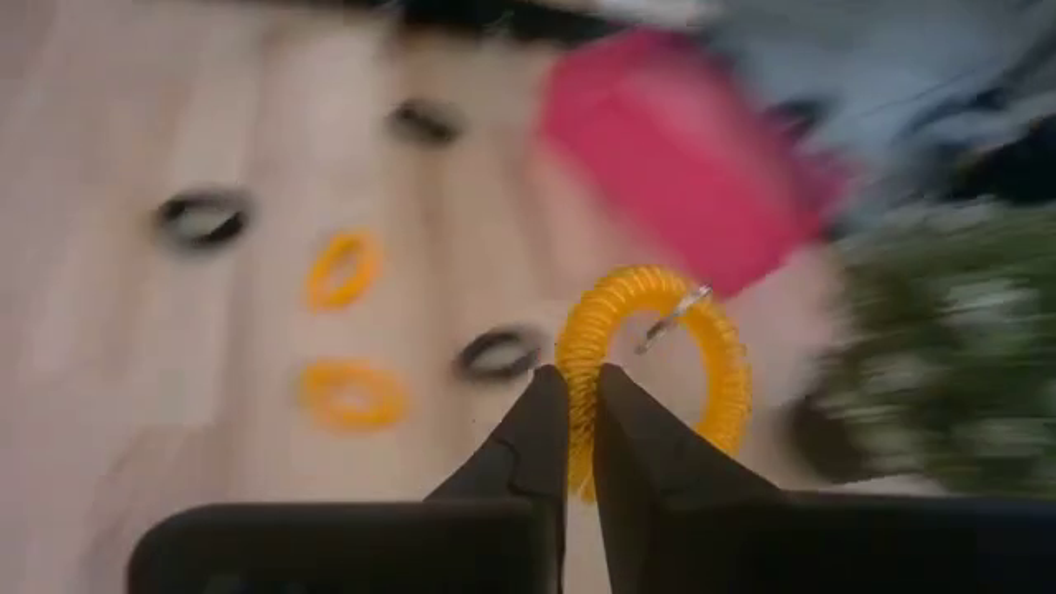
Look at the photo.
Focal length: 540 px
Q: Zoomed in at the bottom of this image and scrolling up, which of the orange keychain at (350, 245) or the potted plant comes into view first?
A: the potted plant
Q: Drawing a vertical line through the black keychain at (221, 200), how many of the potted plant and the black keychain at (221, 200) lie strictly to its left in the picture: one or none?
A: none
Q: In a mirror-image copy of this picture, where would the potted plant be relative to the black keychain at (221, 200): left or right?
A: left
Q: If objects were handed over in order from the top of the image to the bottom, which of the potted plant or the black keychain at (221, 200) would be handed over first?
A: the black keychain
